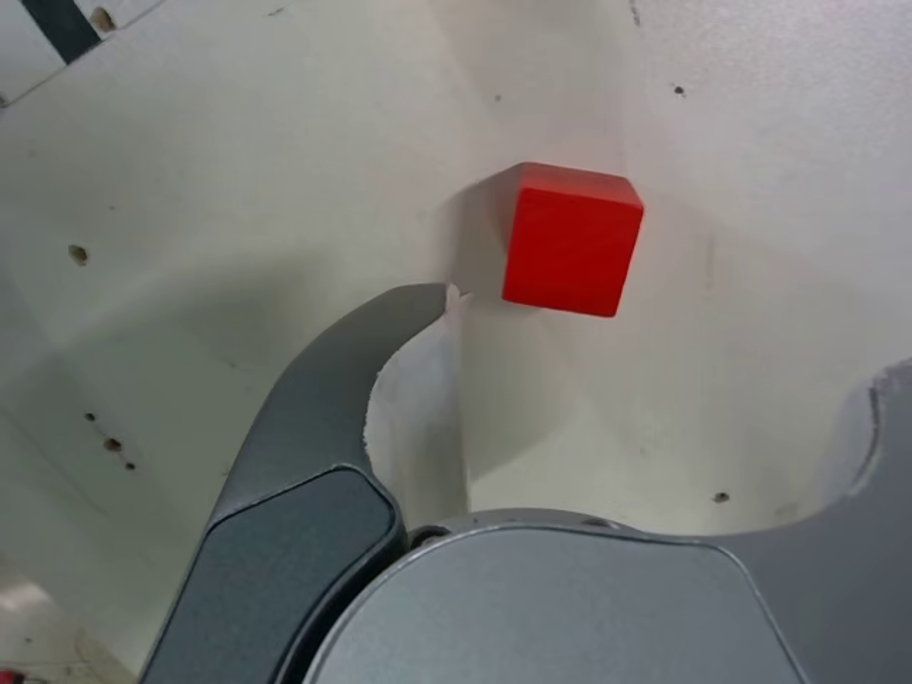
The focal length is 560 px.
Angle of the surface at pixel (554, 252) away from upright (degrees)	89
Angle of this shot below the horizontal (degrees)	60
